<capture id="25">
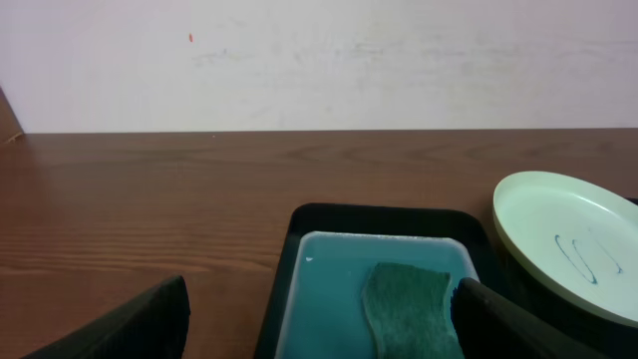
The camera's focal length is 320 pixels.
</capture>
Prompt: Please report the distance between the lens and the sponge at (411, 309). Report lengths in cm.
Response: 25.6

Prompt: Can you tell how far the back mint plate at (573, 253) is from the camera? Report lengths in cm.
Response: 30.5

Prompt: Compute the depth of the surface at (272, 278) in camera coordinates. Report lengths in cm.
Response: 30.3

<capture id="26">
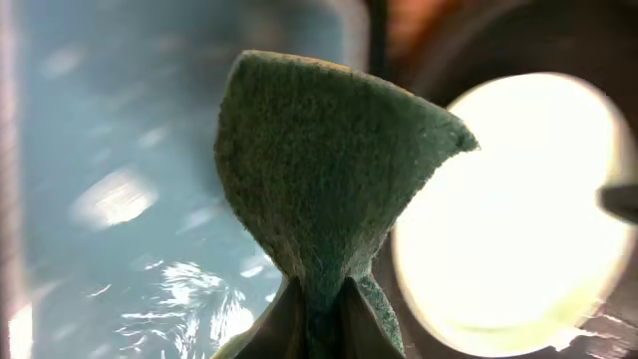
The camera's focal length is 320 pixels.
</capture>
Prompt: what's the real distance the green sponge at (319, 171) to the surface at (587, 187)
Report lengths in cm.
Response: 27.0

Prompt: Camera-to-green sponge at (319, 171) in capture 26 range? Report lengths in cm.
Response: 8.5

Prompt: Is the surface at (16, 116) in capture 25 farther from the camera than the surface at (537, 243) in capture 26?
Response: yes

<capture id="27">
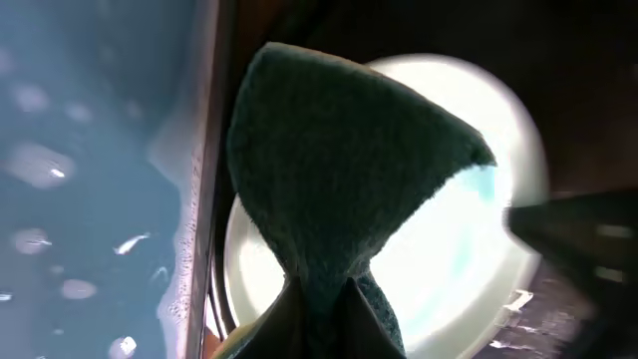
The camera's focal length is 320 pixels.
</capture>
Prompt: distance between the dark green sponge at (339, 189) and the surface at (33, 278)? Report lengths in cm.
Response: 13.7

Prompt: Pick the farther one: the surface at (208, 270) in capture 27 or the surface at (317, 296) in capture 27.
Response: surface at (208, 270) in capture 27

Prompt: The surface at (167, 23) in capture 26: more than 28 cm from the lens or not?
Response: no

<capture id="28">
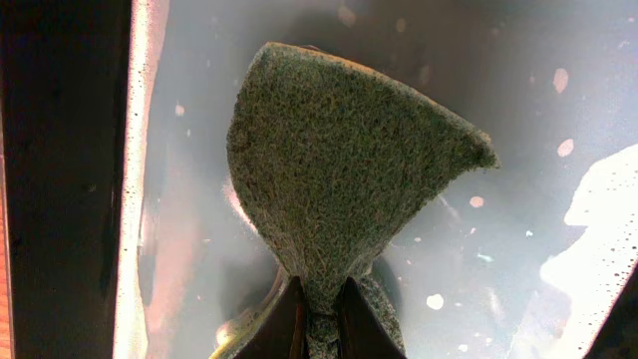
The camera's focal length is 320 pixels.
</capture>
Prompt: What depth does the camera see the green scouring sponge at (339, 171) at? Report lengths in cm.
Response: 8.2

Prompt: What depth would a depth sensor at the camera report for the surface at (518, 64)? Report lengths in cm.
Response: 9.6

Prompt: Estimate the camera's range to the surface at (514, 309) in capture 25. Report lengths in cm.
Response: 7.2

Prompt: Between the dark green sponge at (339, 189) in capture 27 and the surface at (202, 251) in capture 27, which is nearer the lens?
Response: dark green sponge at (339, 189) in capture 27

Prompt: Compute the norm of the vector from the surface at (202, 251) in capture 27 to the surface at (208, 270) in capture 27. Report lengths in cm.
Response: 1.0

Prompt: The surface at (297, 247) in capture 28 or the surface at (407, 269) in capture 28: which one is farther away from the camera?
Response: surface at (407, 269) in capture 28

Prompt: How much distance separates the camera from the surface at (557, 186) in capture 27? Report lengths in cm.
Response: 22.2

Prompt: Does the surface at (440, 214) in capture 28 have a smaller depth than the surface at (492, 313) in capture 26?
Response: yes

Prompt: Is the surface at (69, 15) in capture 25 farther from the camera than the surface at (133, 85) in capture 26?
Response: yes

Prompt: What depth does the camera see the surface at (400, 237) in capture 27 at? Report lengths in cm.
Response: 19.1

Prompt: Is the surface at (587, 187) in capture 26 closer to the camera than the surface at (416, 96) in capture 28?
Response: no

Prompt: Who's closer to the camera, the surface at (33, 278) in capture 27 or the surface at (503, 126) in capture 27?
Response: surface at (33, 278) in capture 27

